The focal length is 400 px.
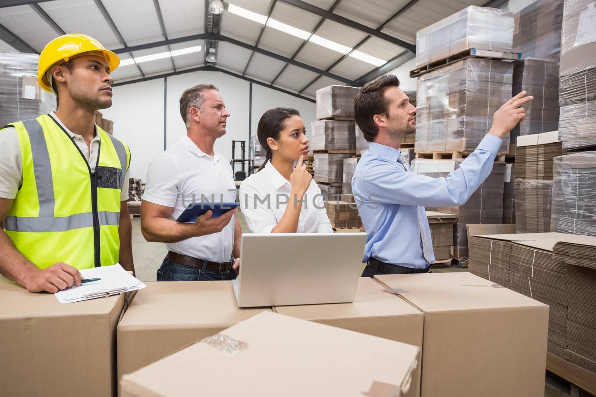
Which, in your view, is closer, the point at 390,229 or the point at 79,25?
the point at 390,229

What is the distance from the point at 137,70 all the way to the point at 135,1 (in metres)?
6.94

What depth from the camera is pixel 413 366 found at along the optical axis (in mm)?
844

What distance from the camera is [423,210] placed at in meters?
2.26

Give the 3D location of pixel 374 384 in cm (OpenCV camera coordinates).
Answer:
(14, 35, 75)

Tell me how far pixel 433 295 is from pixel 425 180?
2.04 feet

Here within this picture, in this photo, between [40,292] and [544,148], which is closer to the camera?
[40,292]

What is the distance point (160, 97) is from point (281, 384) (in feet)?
61.4

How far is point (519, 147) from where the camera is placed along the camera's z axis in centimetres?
518

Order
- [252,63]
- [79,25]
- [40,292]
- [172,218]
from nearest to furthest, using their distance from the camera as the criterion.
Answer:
1. [40,292]
2. [172,218]
3. [79,25]
4. [252,63]

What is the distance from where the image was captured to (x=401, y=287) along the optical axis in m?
1.65

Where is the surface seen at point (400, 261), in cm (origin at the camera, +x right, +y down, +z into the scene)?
(53, 32, 208)

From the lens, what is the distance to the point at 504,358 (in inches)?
55.2

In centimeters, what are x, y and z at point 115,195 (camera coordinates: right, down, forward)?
(-80, -1, 171)

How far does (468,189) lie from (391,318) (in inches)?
34.3

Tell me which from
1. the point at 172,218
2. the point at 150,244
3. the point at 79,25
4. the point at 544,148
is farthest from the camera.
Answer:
the point at 79,25

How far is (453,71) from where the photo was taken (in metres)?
5.25

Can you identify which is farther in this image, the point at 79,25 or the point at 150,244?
the point at 79,25

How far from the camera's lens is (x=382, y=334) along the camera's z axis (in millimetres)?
1318

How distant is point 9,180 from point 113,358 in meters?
0.78

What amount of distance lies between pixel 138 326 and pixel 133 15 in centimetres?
1129

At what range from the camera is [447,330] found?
1.35 meters

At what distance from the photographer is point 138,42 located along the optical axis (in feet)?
40.8
